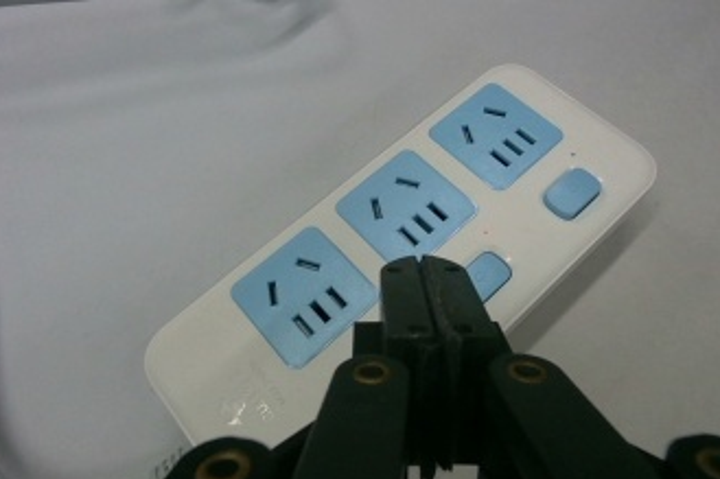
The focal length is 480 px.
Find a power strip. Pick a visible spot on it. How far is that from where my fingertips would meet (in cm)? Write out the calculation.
Where the fingertips would meet: at (421, 294), depth ≈ 11.4 cm
Power strip: at (515, 178), depth ≈ 15.6 cm
Ahead = object depth - fingertip depth = 15.6 - 11.4 = 4.2 cm
Right of the fingertips ≈ 3.5 cm
Down from the fingertips ≈ -3.5 cm
Total distance = √(ahead² + right² + down²) = √(4.2² + 3.5² + (-3.5)²) = 6.5 cm
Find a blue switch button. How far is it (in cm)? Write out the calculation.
Position in the image: (572, 191)
Edges: (558, 178), (586, 206)
Span in the image = √((586 - 558)² + (206 - 178)²) = 40 px
True span ≈ 1.2 cm
Distance = focal length × true span / span in the image = 480 × 1.2 / 40 = 14.4 cm
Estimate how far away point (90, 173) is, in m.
0.203
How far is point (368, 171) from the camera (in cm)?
16.2
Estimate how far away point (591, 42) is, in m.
0.218
